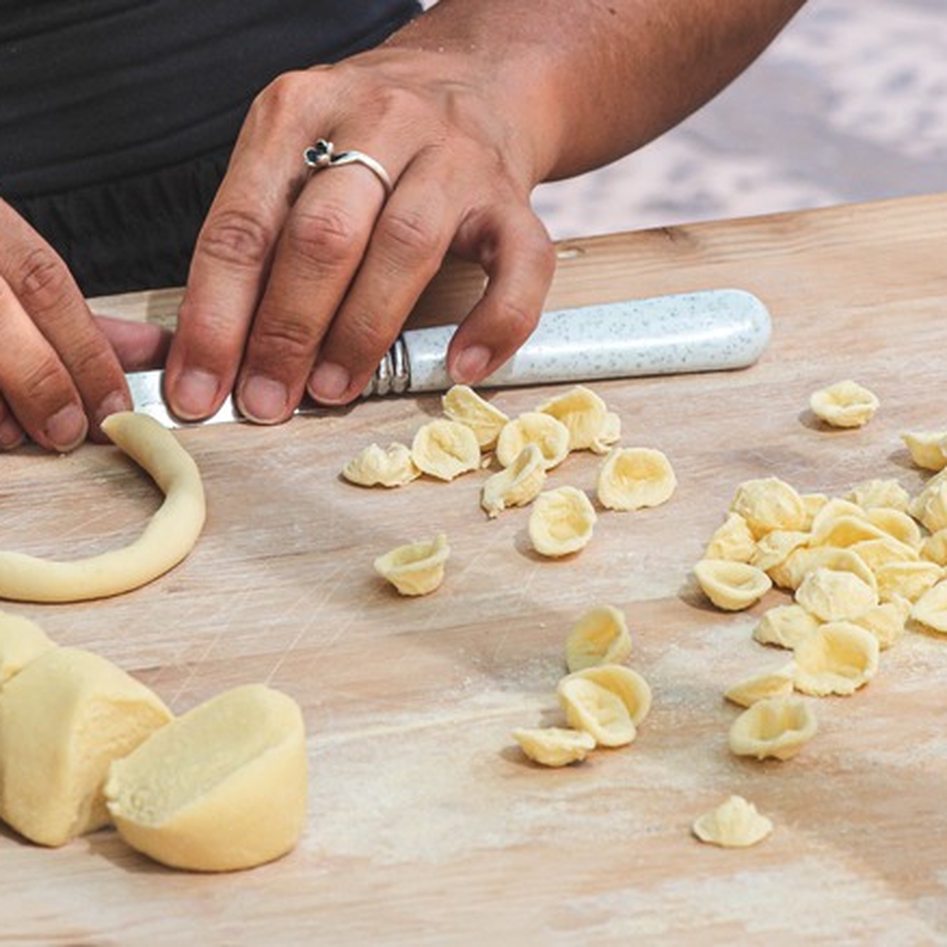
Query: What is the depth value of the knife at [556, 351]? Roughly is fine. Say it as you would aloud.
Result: Seven hundred seventy-one millimetres
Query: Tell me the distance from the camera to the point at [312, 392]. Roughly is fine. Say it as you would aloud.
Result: Seven hundred fifty-eight millimetres
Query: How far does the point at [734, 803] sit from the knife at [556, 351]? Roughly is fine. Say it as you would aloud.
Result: One hundred ninety-eight millimetres
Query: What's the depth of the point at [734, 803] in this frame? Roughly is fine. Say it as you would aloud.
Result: Six hundred three millimetres
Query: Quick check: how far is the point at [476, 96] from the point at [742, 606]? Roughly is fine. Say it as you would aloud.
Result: One hundred ninety-one millimetres
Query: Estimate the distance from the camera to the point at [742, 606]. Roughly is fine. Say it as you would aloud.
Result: Six hundred seventy-five millimetres
